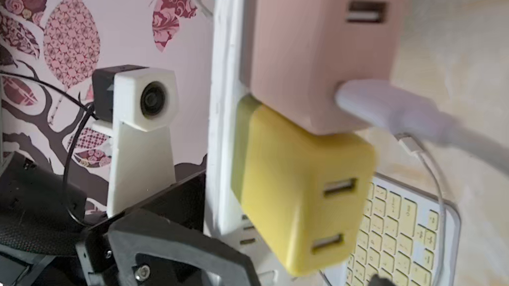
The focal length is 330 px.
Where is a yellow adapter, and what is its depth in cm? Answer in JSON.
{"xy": [300, 175], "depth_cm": 9.0}
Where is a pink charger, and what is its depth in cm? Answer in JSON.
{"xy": [330, 4], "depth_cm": 7.6}
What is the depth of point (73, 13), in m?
0.566
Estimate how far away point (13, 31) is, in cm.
53.7
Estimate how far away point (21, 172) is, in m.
0.224
